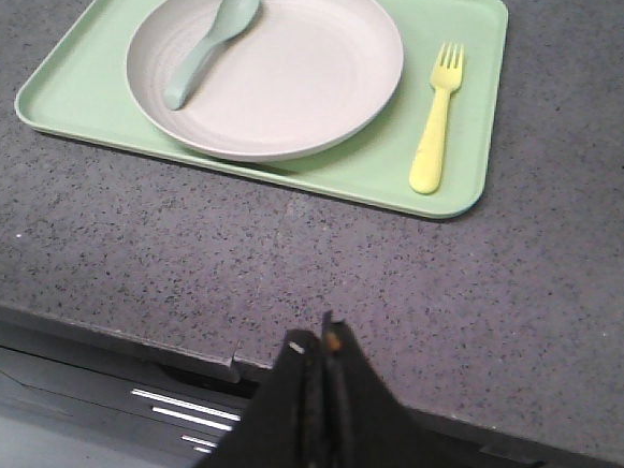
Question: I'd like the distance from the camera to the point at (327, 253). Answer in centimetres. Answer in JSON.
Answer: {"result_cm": 36.3}

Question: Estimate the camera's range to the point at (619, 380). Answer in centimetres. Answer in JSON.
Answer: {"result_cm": 31.5}

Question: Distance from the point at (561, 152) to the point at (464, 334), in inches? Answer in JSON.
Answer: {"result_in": 6.9}

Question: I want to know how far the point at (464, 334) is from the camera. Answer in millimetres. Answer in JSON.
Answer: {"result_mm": 332}

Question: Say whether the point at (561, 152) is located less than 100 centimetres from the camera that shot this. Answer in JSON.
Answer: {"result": true}

